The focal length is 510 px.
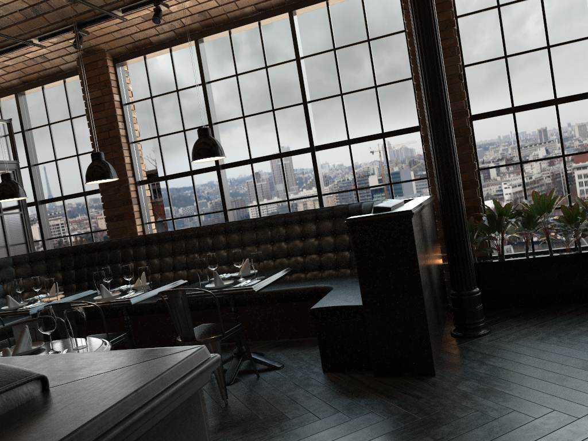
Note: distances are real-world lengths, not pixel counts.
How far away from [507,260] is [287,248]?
2.16m

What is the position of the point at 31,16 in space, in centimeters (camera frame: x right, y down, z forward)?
(-268, -207, 519)

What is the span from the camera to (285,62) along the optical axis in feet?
19.3

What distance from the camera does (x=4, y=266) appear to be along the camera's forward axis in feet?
20.3

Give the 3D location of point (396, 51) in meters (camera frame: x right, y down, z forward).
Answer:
(1.10, -1.81, 5.47)

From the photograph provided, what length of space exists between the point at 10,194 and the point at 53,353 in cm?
280

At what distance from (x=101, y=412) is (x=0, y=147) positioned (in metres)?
7.51

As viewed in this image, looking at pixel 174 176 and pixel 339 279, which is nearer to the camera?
pixel 339 279

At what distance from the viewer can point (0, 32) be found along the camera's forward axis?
5392 mm

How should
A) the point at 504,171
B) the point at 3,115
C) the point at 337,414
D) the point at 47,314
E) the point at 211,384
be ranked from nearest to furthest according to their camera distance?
the point at 47,314 < the point at 337,414 < the point at 211,384 < the point at 504,171 < the point at 3,115

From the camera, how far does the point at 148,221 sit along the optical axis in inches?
265

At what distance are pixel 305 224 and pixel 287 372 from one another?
179cm

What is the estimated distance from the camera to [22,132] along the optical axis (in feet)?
23.6

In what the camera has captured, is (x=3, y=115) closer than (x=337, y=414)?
No

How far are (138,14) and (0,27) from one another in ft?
4.65

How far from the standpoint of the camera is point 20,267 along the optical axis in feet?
20.7

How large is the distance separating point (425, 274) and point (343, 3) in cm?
338

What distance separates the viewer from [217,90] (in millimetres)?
6210

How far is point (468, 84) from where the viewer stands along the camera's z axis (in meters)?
5.26

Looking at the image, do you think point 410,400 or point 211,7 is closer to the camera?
point 410,400

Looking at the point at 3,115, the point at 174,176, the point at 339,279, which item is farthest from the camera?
the point at 3,115

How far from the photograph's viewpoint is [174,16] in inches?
233

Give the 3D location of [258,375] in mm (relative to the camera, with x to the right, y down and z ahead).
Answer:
(-284, 1229, 4030)
